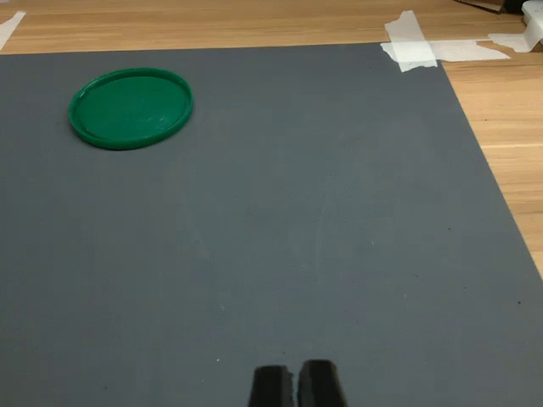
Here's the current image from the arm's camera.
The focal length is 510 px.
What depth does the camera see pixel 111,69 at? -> 0.417 meters
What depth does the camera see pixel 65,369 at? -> 0.247 meters
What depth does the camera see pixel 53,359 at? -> 0.251 meters
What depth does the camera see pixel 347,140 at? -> 0.356 meters
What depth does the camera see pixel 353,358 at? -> 0.250 meters
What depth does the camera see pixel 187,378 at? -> 0.244 meters
